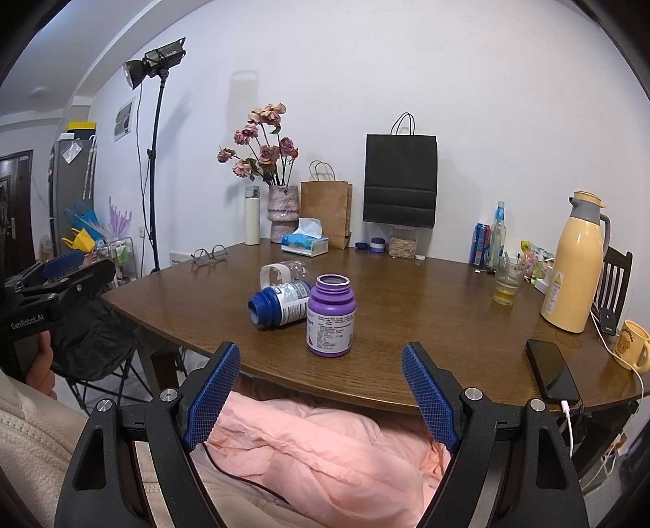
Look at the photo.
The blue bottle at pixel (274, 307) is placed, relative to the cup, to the left in this shot.
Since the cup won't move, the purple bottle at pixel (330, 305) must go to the right in the image to meet it.
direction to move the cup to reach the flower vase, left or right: left
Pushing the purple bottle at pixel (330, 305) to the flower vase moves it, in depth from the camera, farther
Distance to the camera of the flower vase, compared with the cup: farther.
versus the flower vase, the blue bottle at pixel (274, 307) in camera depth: closer
